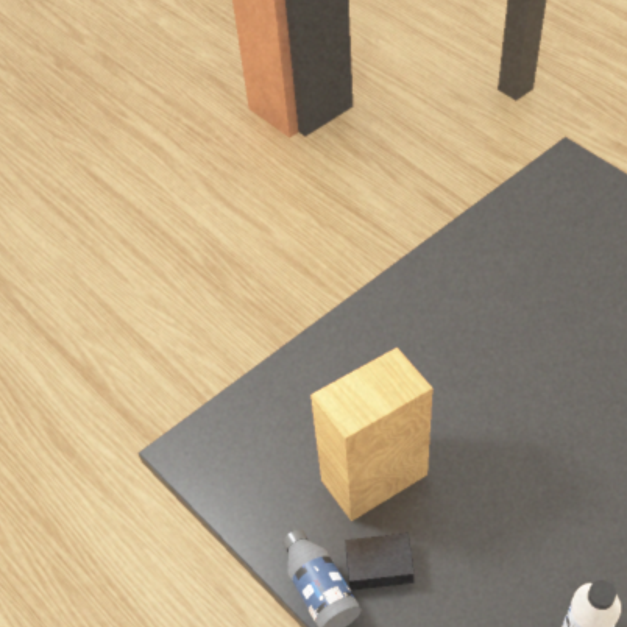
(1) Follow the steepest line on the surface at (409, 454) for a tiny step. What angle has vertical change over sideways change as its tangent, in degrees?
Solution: around 90°
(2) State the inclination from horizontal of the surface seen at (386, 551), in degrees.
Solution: around 0°
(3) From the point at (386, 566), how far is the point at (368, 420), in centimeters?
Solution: around 20.1 centimeters
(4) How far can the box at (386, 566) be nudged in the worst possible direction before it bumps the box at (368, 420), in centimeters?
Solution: around 3.9 centimeters
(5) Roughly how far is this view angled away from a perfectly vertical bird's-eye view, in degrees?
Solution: around 40°
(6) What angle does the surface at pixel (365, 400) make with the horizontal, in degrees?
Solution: around 0°
